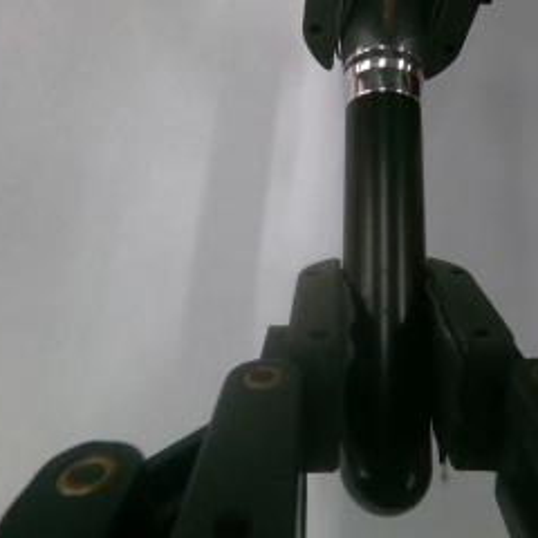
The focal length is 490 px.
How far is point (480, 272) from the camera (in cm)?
16.3
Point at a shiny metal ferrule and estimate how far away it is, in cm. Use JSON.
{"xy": [382, 70], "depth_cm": 9.0}
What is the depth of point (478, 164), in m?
0.175
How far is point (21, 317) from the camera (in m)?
0.141
